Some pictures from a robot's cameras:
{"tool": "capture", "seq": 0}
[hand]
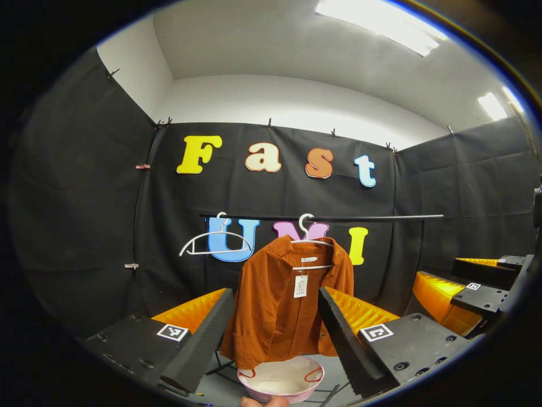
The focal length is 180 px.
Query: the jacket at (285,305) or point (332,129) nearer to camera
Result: the jacket at (285,305)
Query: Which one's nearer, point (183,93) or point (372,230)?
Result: point (372,230)
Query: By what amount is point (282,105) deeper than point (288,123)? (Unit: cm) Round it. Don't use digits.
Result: thirty-two centimetres
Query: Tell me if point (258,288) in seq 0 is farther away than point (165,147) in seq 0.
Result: nope
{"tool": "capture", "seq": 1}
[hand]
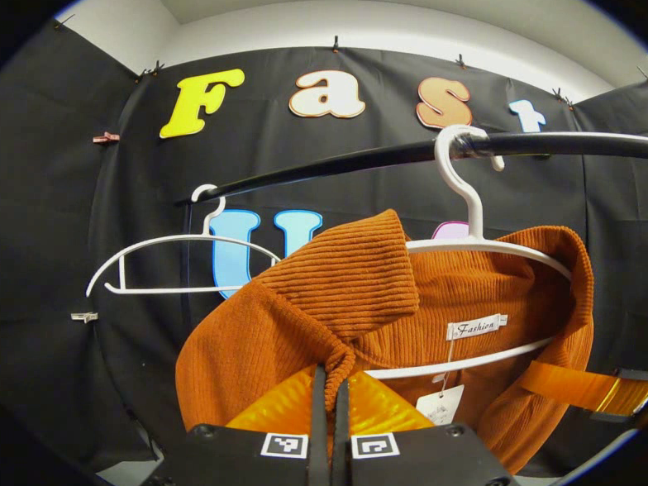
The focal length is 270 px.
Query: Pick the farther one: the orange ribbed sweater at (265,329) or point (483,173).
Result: point (483,173)
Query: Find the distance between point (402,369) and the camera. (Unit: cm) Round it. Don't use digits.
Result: sixteen centimetres
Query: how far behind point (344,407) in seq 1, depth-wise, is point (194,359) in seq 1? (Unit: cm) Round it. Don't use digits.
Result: five centimetres
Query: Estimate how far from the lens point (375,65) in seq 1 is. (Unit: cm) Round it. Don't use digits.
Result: seventy-two centimetres
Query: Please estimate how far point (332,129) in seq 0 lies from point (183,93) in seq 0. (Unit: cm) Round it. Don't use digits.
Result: one hundred seventy-two centimetres
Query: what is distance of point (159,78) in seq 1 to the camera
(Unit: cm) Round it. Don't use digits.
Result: seventy-four centimetres
